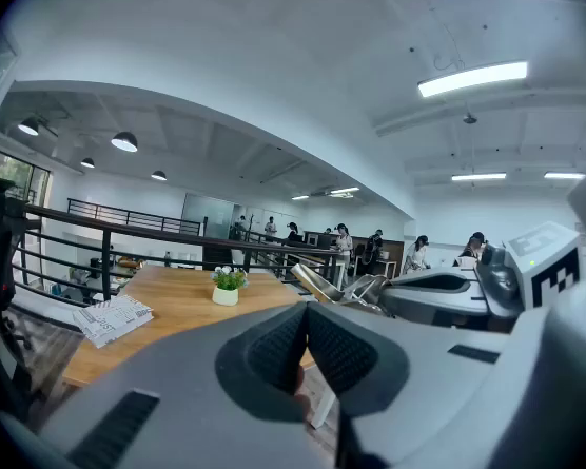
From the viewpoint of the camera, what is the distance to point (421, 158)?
2.825m

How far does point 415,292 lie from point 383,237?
516.6 centimetres

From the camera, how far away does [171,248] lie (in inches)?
192.12

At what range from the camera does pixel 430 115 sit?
1612 mm

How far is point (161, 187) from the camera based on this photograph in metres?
4.771

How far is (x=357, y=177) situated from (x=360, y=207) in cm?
335.3

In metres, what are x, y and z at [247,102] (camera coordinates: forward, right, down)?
(1.263, -0.476, -1.304)

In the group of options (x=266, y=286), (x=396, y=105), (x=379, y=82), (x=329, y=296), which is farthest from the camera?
(x=396, y=105)

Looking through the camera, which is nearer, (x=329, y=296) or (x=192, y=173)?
(x=329, y=296)

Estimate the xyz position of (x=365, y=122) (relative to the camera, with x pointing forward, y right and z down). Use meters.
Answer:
(2.309, 1.294, -2.012)

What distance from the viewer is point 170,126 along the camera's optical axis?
10.858 feet

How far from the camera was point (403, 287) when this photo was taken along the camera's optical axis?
0.140 meters

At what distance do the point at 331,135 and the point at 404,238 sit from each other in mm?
3725

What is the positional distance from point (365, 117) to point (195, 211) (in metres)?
6.066

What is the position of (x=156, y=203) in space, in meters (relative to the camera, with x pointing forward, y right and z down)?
(4.760, -4.984, -1.025)

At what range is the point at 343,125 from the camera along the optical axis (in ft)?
6.698

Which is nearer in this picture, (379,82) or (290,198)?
(379,82)

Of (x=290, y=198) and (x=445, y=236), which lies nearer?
(x=445, y=236)

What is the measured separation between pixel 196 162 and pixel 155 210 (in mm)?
2315

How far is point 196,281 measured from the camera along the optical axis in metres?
0.888

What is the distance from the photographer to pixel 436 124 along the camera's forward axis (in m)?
1.793

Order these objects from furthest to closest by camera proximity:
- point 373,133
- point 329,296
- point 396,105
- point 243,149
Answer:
point 243,149
point 373,133
point 396,105
point 329,296

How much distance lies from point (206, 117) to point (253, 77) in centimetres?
70.7
